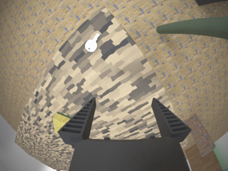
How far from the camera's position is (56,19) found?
0.834m

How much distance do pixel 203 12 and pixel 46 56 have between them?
2.029 metres

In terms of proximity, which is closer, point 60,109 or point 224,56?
point 60,109

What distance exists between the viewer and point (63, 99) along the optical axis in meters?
0.278

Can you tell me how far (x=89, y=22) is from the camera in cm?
18.2

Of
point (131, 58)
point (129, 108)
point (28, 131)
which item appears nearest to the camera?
point (131, 58)

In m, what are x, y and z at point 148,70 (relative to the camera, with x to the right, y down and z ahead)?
(0.079, -0.035, 0.223)

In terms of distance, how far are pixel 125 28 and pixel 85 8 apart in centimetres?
47.3

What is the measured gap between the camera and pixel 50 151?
518 mm

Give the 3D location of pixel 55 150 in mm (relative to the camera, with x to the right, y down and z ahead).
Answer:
(-391, 430, 492)

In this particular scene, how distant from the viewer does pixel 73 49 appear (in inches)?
8.26

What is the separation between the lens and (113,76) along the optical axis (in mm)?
235

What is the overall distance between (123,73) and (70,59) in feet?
0.429

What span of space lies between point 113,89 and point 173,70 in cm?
106.3

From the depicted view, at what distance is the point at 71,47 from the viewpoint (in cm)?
20.8

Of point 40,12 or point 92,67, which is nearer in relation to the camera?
point 92,67

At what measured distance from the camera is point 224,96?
3.674ft
